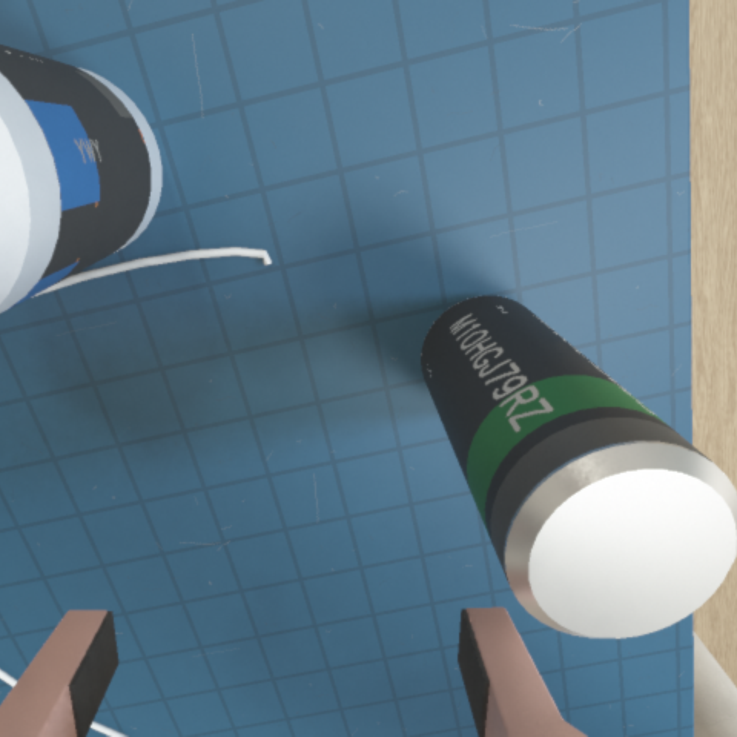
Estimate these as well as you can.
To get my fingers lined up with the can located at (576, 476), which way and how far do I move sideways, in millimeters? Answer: 62 mm to the right.
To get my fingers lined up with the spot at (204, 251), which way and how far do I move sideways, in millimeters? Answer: 39 mm to the left.
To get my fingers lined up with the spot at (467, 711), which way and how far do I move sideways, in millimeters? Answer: 87 mm to the right.
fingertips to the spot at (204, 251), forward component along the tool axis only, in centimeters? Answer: 12.1 cm.
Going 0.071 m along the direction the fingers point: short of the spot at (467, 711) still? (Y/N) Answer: Y
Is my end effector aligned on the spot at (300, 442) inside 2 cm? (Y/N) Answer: Y
